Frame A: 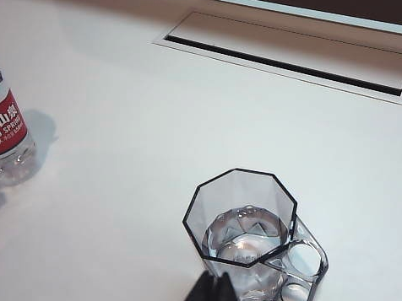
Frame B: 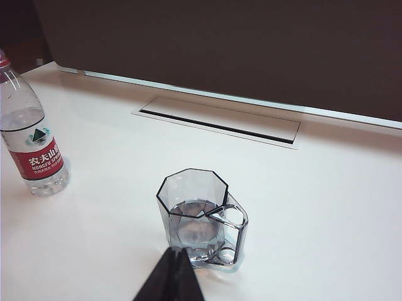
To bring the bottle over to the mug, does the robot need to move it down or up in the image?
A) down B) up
A)

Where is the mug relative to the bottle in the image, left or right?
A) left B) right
B)

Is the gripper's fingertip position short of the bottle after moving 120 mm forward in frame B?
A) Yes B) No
A)

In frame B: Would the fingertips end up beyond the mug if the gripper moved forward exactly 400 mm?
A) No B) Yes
B)

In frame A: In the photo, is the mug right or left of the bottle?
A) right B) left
A)

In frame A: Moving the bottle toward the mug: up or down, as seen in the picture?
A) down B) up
A)

